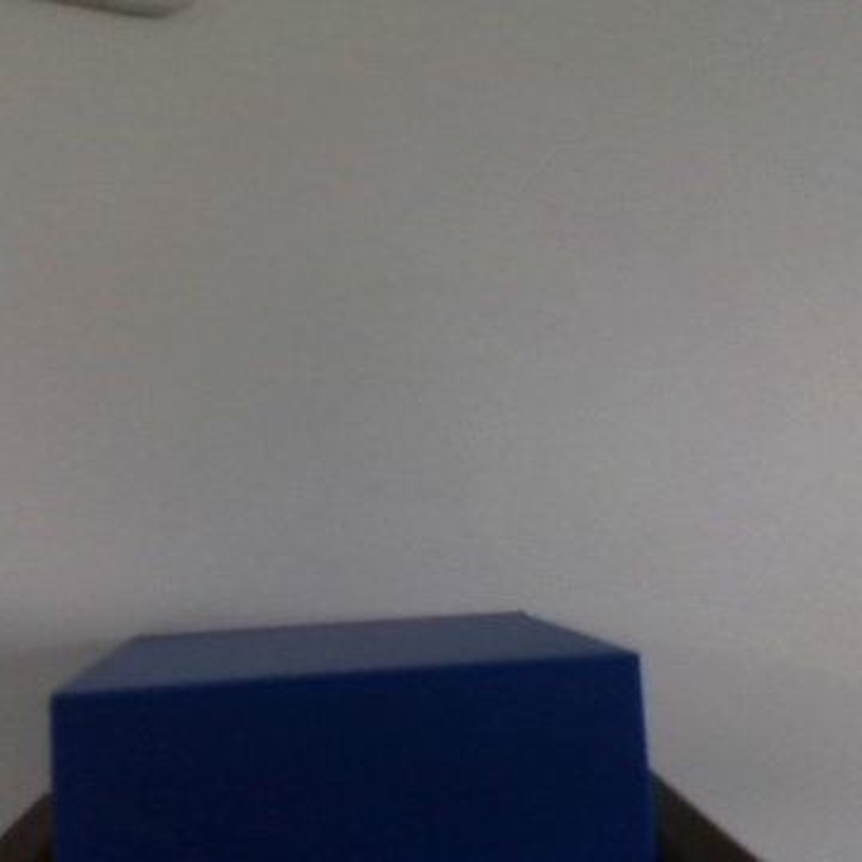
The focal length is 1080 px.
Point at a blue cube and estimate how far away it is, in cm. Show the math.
Position in the image: (398, 741)
Opposite edges: (53, 737), (642, 737)
Apparent size = 642 - 53 = 589 px
True size: about 5.0 cm
Depth = focal length * true size / apparent size = 1080 * 5.0 / 589 = 9.2 cm
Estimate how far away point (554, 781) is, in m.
0.091
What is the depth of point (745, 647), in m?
0.141
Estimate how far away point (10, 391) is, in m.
0.139
